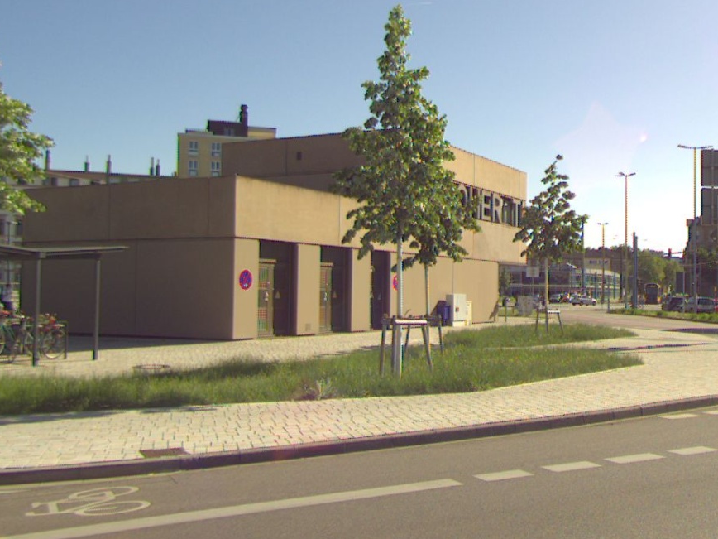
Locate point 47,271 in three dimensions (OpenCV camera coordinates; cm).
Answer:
(-982, 4, 2821)

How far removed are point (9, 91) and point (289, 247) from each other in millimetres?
14781

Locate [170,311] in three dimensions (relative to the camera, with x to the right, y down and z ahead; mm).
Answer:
(-5427, 1196, 25240)

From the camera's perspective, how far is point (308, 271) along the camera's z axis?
1065 inches

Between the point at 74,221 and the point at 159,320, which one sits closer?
the point at 159,320

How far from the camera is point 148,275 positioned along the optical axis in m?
25.8

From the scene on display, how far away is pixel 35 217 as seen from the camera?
28.6 metres

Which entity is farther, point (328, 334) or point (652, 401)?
point (328, 334)

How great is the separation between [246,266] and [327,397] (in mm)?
13899

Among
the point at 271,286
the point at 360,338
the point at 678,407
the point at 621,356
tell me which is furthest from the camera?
the point at 271,286

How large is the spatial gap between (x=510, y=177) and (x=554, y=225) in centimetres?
1557

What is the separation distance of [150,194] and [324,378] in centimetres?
1524

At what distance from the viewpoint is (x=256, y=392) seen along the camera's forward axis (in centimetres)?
1200

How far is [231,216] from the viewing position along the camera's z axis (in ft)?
79.1

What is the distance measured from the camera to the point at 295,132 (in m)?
34.4

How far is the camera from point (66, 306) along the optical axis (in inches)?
1094

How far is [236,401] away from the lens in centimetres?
1080

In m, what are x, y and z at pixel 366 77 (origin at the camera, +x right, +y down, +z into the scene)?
(0.16, -3.14, 13.99)

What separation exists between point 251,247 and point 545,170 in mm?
9497

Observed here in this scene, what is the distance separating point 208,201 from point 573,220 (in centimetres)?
1132

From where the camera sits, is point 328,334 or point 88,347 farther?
point 328,334

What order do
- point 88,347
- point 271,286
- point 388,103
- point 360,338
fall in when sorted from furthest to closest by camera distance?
1. point 271,286
2. point 360,338
3. point 88,347
4. point 388,103

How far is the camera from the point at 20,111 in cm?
1252
